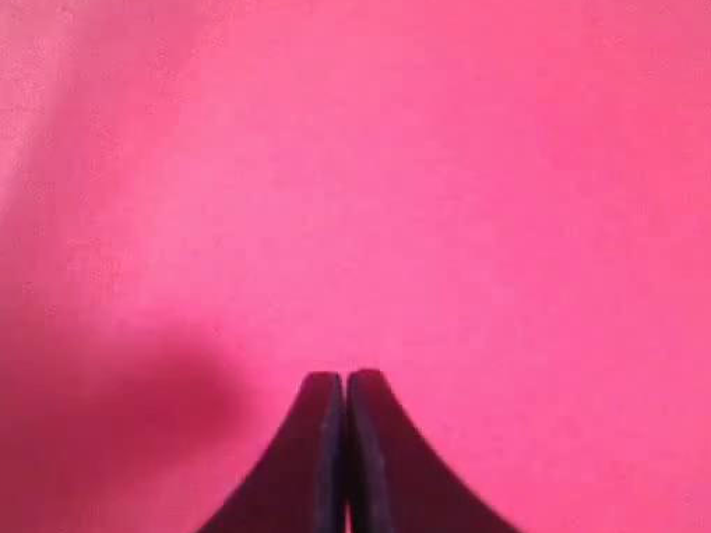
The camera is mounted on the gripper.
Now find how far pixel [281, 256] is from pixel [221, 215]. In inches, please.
0.6 inches
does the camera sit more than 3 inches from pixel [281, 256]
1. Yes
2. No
1
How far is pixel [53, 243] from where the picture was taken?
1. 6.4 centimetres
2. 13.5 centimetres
2
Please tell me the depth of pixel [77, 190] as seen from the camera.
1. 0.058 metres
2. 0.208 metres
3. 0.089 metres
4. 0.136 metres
4
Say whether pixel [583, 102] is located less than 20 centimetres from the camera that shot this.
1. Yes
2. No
1
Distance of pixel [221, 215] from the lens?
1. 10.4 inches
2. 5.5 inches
2
